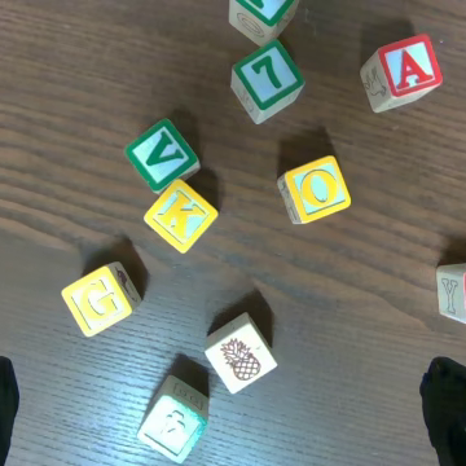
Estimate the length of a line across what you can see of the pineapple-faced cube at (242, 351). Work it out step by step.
Physical span ≈ 3.2 cm
Edge pixels: (215, 370), (263, 337)
Apparent span = √((263 − 215)² + (370 − 337)²) = 58 px
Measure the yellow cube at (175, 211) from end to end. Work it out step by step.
Physical span ≈ 3.1 cm
Edge pixels: (159, 197), (201, 234)
Apparent span = √((201 − 159)² + (234 − 197)²) = 56 px
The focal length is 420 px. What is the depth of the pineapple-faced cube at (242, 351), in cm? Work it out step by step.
Depth = focal length × physical span ÷ apparent span = 420 × 3.2 ÷ 58 = 23.2 cm
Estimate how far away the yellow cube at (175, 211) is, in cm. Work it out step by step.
Depth = focal length × physical span ÷ apparent span = 420 × 3.1 ÷ 56 = 23.2 cm
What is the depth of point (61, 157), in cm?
25.8
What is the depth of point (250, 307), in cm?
25.8
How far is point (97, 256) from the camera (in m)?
0.258
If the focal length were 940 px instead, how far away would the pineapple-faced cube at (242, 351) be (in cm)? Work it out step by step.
Depth = focal length × physical span ÷ apparent span = 940 × 3.2 ÷ 58 = 51.9 cm
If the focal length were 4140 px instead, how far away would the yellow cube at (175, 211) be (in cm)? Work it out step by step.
Depth = focal length × physical span ÷ apparent span = 4140 × 3.1 ÷ 56 = 229.2 cm
